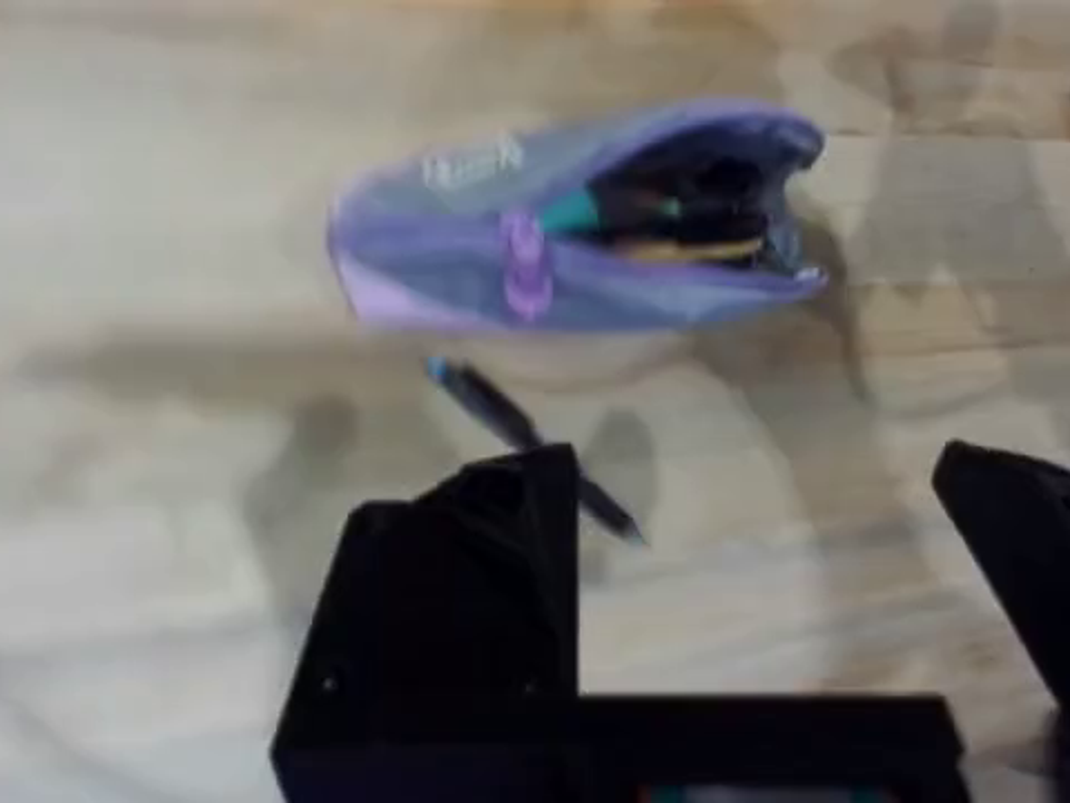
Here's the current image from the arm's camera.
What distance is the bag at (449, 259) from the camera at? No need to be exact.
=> 32 cm.
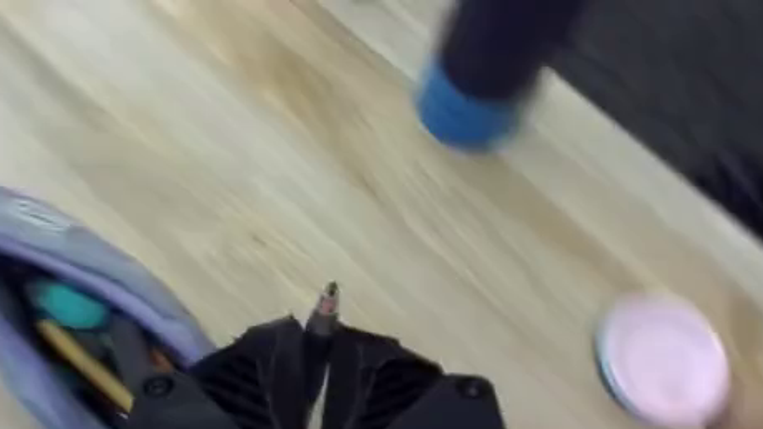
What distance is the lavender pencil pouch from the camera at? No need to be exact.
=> 31 cm.
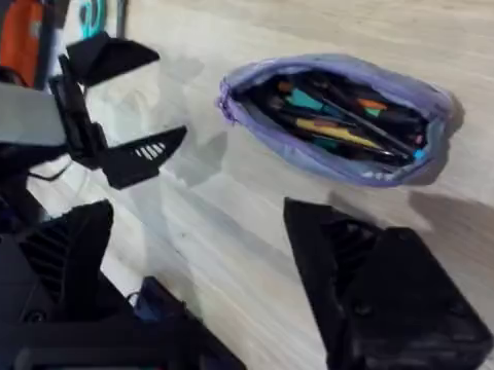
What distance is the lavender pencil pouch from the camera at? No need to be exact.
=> 26 cm.
